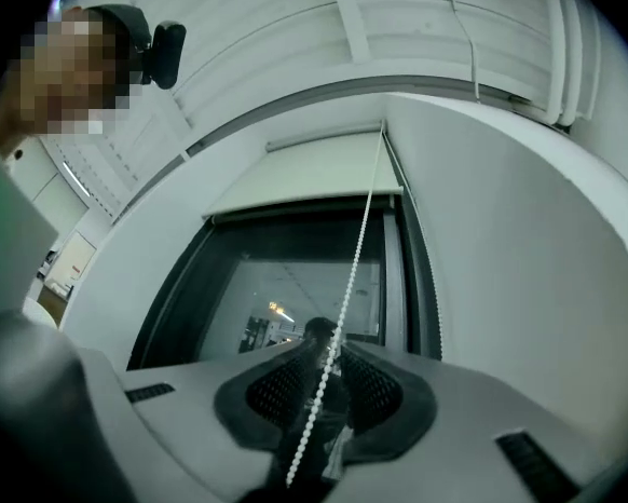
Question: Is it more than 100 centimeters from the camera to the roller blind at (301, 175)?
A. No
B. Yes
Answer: A. No

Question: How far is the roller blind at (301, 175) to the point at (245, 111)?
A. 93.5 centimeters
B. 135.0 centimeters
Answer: A. 93.5 centimeters

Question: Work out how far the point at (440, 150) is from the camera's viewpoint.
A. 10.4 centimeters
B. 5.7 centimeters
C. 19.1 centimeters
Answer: C. 19.1 centimeters

